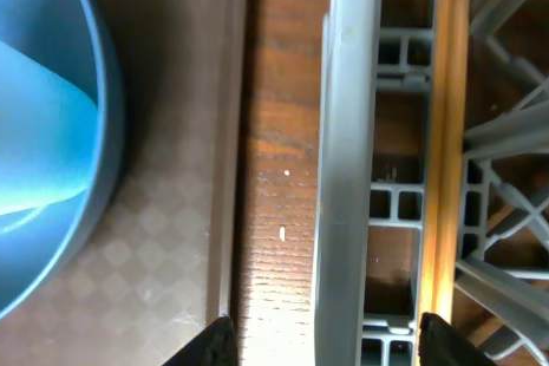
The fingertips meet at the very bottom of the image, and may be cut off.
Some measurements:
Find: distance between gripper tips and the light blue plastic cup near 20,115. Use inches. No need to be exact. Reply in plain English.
5 in away.
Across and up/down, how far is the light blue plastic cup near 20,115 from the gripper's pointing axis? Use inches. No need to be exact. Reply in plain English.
Go 4 in to the left and 2 in up.
